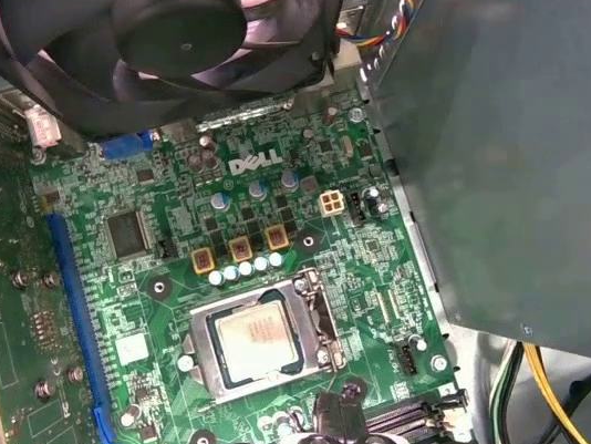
Find the distance between point 215,86 and the camera. [centimetres]
=> Maybe 16.7 centimeters.
How far off is point 581,320 from whoever took this picture? [centimetres]
=> Maybe 12.1 centimeters.
What distance is point 175,412 from the camera at? [centimetres]
=> 20.6 centimeters.
Point 317,66 nearer to the lens than point 564,82?
=> No
